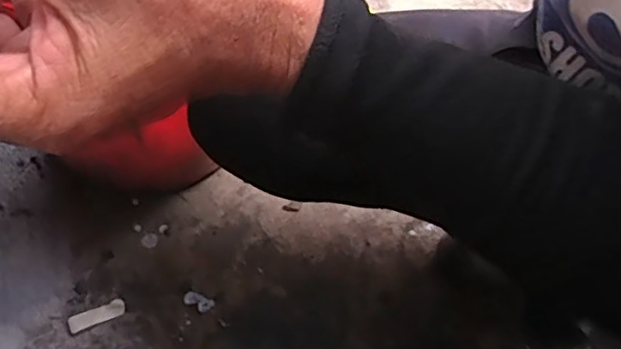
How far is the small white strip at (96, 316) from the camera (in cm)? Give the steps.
Edge pixels: (68, 327), (125, 305)
Actual size ≈ 6.5 cm
Apparent size = √((125 − 68)² + (327 − 305)²) = 61 px
Focal length ≈ 600 px
Depth = focal length × actual size ÷ apparent size = 600 × 6.5 ÷ 61 = 63.9 cm
